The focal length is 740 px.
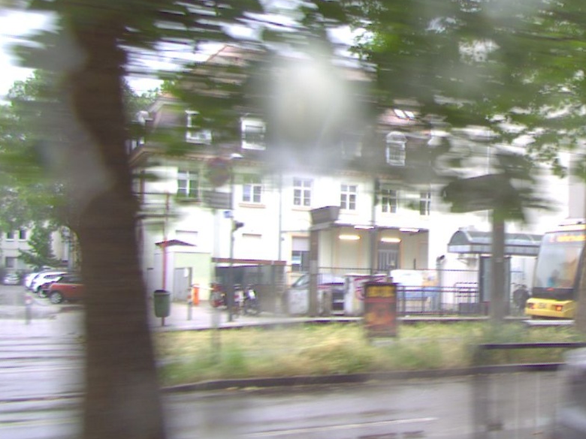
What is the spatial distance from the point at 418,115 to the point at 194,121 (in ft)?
3.87

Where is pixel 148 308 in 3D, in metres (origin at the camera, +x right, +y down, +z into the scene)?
(-0.51, 0.32, 2.85)

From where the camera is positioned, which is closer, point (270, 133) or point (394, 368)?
point (270, 133)

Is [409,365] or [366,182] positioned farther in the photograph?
[409,365]

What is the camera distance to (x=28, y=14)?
98.4 inches

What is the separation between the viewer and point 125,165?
2965 millimetres

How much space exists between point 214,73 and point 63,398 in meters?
6.68

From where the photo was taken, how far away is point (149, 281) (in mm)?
2845

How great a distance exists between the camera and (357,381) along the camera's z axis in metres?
10.7

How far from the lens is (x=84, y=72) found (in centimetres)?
294

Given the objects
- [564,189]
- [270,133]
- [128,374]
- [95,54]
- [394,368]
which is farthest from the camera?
[564,189]

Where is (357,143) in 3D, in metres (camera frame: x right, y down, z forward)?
(0.34, -0.37, 3.86)

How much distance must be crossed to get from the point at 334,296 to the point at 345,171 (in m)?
23.8

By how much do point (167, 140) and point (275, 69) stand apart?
25.8 inches

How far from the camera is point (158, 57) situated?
11.5 feet

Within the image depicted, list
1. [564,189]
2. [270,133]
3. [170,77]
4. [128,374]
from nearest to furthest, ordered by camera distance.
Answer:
[128,374] → [170,77] → [270,133] → [564,189]

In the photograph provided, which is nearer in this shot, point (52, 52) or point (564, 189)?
point (52, 52)

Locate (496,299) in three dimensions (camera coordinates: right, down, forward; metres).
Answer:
(3.82, 1.45, 13.54)

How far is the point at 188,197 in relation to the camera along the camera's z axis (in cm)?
402

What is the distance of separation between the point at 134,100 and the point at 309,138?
4.01 ft

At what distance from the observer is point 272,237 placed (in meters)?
53.4

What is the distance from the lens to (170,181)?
3840 mm

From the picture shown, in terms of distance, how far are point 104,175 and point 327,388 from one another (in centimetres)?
812
